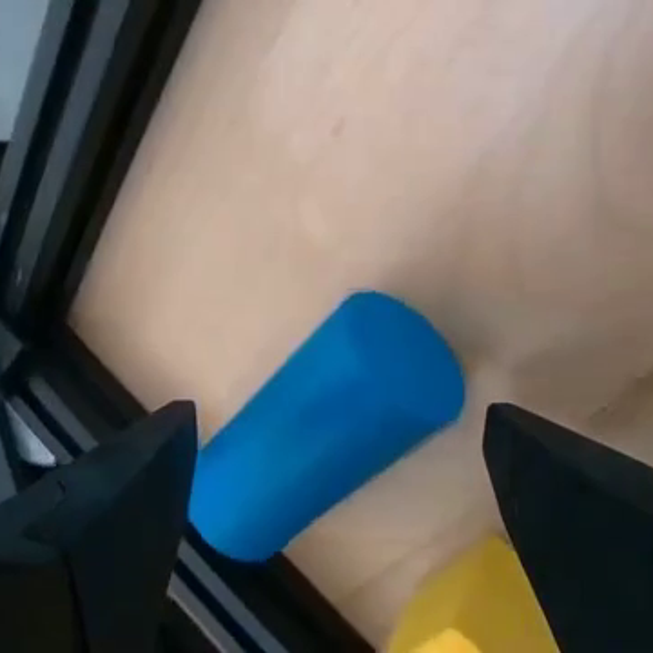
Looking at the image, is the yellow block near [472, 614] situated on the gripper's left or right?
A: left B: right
B

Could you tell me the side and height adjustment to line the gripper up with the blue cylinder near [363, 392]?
right 2 mm, then up 12 mm

